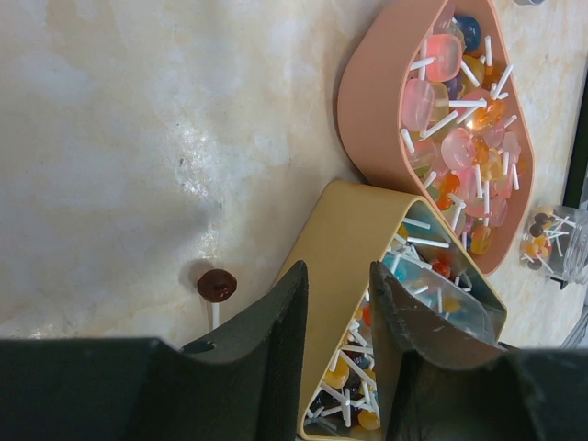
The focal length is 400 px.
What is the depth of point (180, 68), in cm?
14.0
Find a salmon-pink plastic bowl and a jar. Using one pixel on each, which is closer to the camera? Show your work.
Salmon-pink plastic bowl: at (374, 78), depth ≈ 17.3 cm
Jar: at (563, 233), depth ≈ 45.2 cm
Depths: 17.3 < 45.2
Closer: salmon-pink plastic bowl
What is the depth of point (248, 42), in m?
0.16
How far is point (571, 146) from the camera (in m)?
0.51
